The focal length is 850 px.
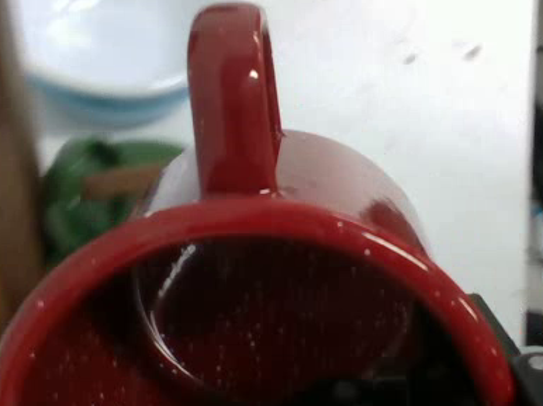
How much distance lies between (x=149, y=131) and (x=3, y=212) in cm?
19.9

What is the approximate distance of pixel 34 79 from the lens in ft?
1.414

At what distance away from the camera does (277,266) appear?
0.678 ft

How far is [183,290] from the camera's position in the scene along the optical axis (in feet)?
0.683

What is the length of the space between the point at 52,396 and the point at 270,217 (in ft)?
0.215

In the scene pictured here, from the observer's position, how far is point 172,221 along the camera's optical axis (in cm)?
13.3

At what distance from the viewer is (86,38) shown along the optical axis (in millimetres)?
510

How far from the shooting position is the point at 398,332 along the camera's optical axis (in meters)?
0.209

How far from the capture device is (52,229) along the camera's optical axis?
12.53 inches

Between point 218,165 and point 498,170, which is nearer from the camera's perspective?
point 218,165

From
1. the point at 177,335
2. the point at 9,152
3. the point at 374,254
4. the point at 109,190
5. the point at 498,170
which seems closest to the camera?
the point at 374,254

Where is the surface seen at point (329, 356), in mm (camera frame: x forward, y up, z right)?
(212, -39, 15)

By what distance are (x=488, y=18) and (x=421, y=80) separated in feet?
0.268

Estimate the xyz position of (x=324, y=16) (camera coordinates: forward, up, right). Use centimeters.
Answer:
(56.8, 12.4, 3.5)

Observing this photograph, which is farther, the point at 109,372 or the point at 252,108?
the point at 109,372

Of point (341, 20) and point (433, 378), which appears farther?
point (341, 20)

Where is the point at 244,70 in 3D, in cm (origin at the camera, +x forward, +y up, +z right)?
(13.8, 2.1, -0.4)

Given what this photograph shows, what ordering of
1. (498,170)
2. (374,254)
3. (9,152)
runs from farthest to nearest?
1. (498,170)
2. (9,152)
3. (374,254)

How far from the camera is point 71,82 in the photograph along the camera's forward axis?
42.5 centimetres

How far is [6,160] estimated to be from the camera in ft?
0.909

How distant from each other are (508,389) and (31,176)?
203mm

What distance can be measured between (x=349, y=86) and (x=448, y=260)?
0.130m

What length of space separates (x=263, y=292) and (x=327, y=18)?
1.278 ft
